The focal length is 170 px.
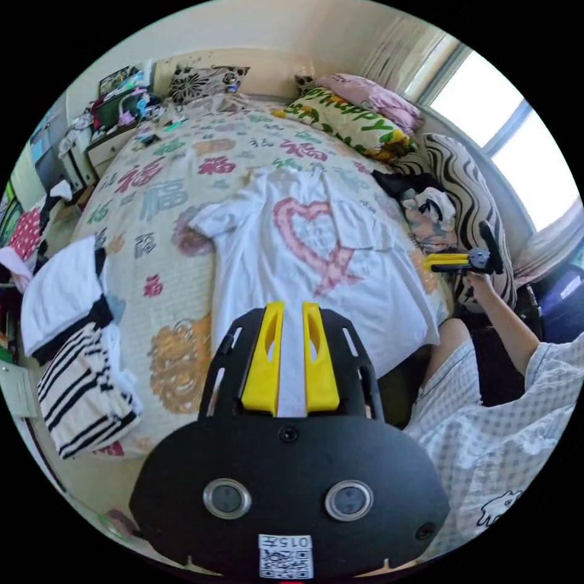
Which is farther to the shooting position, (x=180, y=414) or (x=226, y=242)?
(x=226, y=242)

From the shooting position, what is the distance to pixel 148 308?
1.156 ft

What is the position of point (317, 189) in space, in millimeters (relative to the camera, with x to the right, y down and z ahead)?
(103, -427, 645)

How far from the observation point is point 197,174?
1.819 feet

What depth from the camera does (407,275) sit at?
0.586m

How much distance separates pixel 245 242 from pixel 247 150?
61.0 cm

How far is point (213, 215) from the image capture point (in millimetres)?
489

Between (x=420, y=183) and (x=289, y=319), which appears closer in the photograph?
(x=289, y=319)

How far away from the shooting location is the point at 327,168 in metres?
0.753

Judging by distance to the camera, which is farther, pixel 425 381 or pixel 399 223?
pixel 399 223

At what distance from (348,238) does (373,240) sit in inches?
4.57

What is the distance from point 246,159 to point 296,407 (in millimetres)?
949

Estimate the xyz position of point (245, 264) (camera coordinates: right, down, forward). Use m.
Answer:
(-0.124, -0.072, 0.448)

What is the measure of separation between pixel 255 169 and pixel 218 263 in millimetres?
486

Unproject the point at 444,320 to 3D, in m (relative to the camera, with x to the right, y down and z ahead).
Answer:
(0.703, 0.124, 0.608)

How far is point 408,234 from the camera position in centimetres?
74.5

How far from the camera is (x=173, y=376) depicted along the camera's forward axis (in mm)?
311

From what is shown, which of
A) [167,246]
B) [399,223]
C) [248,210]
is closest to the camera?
[167,246]

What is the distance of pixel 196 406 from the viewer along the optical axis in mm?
292

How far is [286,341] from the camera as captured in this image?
385 mm

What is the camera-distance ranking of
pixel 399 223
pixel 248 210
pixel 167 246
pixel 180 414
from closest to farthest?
pixel 180 414 → pixel 167 246 → pixel 248 210 → pixel 399 223

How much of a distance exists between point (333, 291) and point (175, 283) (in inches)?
16.85

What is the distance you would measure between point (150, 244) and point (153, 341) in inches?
11.25
